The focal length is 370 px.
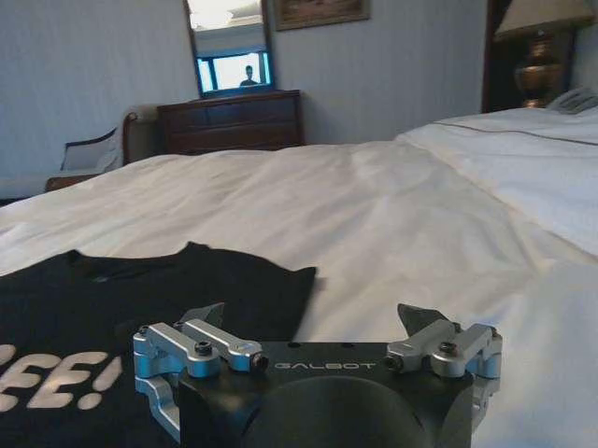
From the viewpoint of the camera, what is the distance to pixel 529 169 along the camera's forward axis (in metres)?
0.566

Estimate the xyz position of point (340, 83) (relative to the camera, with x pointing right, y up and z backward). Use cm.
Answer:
(40.4, 127.1, -323.4)

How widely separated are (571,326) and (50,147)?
429.6 centimetres

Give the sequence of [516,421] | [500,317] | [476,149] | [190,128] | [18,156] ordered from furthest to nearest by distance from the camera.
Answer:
[18,156], [190,128], [476,149], [500,317], [516,421]

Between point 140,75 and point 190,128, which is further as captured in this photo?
point 140,75

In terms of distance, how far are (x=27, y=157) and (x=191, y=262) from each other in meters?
4.124

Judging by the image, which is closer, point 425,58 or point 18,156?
point 425,58

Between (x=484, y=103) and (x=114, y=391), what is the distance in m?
3.542

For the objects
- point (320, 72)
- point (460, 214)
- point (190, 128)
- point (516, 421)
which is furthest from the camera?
point (320, 72)

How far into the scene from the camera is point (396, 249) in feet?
1.501

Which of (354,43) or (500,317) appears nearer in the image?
(500,317)

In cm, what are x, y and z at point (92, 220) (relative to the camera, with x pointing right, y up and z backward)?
(-38.5, 1.2, -69.4)

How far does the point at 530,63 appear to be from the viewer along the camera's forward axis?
1938 mm

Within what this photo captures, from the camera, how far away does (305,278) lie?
40.1 centimetres

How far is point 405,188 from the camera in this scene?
0.672 meters

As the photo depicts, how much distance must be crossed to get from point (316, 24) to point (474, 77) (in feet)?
4.706

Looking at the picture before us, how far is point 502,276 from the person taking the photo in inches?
14.07

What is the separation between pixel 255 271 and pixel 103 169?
294.1 centimetres

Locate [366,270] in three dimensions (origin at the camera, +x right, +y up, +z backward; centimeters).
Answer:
(8.3, -5.0, -42.4)

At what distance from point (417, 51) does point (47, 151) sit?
3.605 metres

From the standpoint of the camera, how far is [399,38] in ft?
10.130

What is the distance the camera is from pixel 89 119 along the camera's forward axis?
3.467 meters

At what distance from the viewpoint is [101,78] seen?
333.8cm
